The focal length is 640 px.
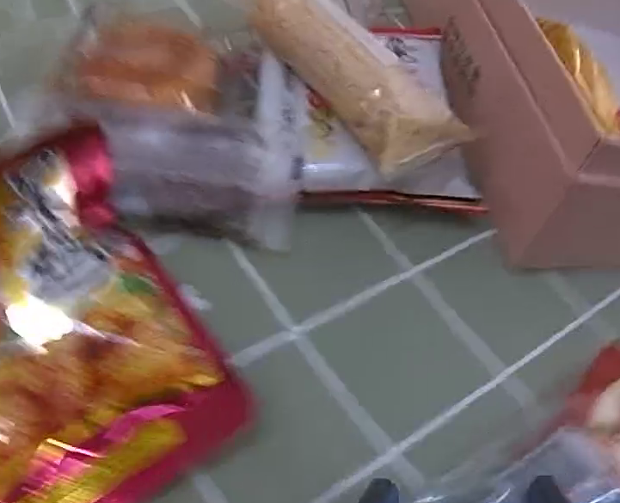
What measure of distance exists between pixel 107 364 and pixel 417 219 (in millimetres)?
126

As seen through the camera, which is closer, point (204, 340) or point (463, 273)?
point (204, 340)

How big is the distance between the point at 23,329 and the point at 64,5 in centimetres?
19.6

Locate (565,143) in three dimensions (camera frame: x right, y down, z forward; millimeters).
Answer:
(83, -38, 200)

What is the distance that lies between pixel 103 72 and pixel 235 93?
0.174ft

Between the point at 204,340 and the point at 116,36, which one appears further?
the point at 116,36

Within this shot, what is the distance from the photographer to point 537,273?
231 mm

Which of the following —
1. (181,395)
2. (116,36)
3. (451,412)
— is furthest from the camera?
(116,36)

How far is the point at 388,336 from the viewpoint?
0.203 m

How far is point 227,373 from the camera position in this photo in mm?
170

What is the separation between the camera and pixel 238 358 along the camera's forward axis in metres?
0.190

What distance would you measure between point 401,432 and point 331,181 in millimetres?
90

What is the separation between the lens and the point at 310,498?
16.6 centimetres

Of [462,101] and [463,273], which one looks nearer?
[463,273]

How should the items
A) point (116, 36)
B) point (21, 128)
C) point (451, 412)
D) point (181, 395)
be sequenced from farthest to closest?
point (116, 36) > point (21, 128) > point (451, 412) > point (181, 395)

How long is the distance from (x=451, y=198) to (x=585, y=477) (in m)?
0.127

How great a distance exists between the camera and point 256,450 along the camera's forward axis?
172mm

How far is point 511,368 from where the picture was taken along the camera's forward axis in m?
0.203

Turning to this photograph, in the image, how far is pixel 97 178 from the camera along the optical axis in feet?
0.658

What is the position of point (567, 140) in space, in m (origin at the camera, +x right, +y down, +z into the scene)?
(0.083, -0.038, 0.198)

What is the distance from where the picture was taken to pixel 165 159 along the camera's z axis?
0.213 m

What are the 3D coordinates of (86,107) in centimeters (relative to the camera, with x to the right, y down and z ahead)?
(-8.2, -5.3, 21.9)

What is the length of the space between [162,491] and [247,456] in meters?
0.026
